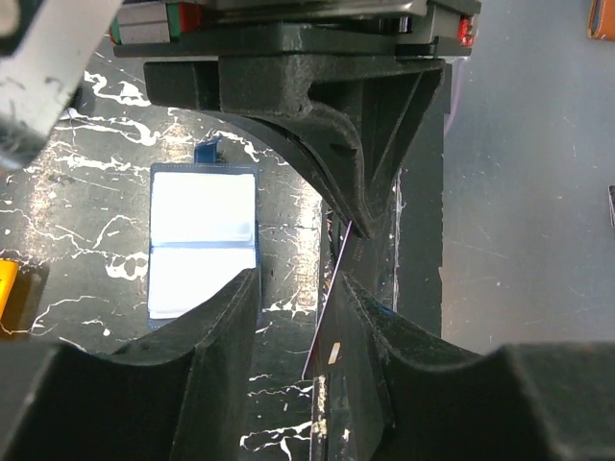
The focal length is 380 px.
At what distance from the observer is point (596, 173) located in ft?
1.556

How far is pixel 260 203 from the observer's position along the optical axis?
38.2 centimetres

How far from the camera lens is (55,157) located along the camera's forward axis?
0.349 metres

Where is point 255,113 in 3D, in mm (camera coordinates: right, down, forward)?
(-10, -25, 79)

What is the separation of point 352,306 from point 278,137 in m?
0.058

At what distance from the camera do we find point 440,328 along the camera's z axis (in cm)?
40.5

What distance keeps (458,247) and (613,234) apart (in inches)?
8.77

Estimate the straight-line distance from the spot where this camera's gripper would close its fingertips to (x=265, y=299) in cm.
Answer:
23.0

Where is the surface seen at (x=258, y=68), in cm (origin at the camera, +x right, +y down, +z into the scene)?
(-0.8, -3.3, 7.5)

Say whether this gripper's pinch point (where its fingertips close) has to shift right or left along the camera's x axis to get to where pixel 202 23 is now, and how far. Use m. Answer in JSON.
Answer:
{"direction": "left", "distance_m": 0.020}

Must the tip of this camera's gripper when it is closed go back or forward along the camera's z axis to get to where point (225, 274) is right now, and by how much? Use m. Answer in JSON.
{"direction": "forward", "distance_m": 0.202}

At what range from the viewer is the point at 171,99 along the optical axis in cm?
9.2

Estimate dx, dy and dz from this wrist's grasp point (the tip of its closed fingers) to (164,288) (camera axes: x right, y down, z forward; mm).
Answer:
(-120, 31, 187)

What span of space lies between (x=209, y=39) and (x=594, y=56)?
618 mm

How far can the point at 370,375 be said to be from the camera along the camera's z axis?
0.076 metres

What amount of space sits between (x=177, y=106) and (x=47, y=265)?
1.053 feet

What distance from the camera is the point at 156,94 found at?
0.095 meters

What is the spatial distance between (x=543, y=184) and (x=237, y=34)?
0.492m

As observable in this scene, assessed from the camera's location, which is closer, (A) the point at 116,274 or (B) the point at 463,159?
(A) the point at 116,274

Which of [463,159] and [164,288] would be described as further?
[463,159]

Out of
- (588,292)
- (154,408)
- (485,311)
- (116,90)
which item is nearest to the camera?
(154,408)

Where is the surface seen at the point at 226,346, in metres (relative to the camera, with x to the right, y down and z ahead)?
(-0.017, 0.025, 0.085)

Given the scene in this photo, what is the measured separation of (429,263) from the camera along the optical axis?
1.347 ft

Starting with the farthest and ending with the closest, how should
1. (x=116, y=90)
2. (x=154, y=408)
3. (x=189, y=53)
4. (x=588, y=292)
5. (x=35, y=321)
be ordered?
(x=588, y=292), (x=116, y=90), (x=35, y=321), (x=189, y=53), (x=154, y=408)

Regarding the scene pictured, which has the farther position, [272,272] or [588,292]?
[588,292]

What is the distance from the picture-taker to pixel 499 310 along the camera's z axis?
1.385 feet

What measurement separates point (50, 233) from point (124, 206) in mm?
69
